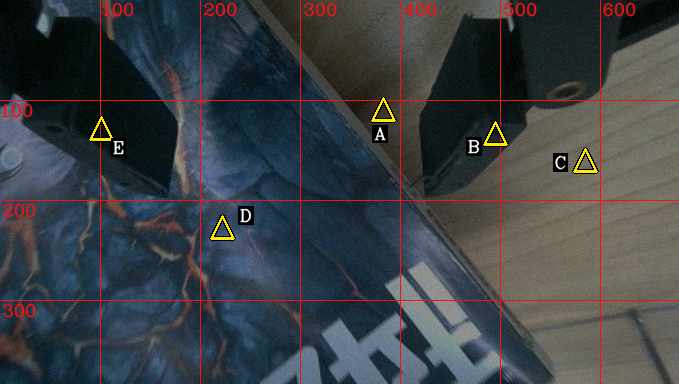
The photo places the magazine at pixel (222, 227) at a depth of 4.0 inches.
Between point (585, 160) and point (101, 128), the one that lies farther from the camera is point (585, 160).
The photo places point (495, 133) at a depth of 2.5 inches.
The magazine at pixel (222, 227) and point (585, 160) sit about 5.1 inches from each other.
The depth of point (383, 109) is 5.5 inches.
